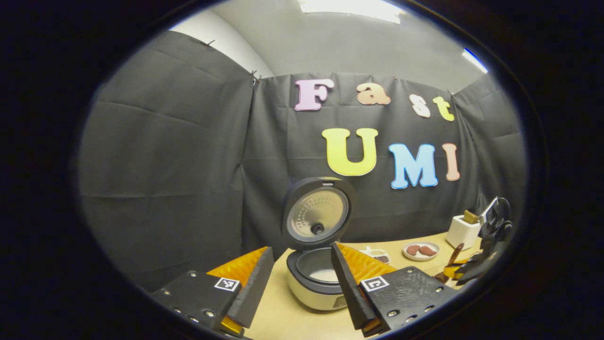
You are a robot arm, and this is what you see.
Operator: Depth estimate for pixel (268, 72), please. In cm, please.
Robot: 216.9
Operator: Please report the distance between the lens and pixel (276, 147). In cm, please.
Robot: 95.9
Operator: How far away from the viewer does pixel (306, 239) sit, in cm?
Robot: 45.7
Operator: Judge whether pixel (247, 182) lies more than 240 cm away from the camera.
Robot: no
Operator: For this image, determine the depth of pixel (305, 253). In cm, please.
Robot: 42.1
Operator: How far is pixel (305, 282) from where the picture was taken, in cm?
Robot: 27.5
